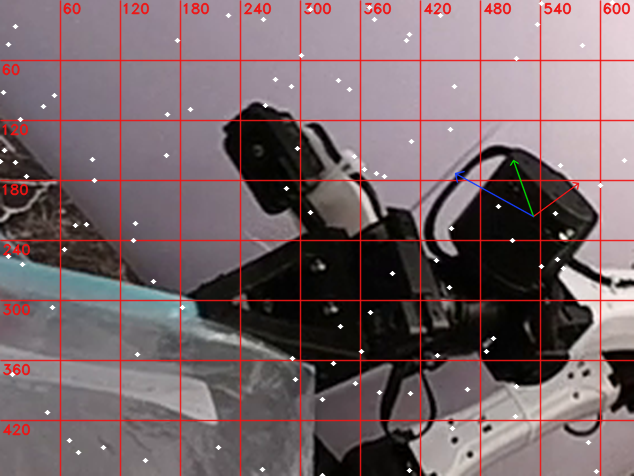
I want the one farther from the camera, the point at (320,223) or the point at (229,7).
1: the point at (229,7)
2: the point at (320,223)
1
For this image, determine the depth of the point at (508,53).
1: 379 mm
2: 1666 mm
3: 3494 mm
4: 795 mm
4
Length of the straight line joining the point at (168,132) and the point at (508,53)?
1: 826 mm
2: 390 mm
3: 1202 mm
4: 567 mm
2
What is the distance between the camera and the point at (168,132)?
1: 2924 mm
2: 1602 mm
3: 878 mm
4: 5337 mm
3
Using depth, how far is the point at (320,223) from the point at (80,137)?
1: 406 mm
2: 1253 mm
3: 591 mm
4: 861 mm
3
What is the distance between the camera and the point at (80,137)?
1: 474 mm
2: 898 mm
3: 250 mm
2
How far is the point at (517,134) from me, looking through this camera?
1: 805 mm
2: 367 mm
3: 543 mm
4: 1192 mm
1
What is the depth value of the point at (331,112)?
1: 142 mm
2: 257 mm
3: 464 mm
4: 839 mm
4
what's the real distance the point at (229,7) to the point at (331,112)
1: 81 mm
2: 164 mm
2
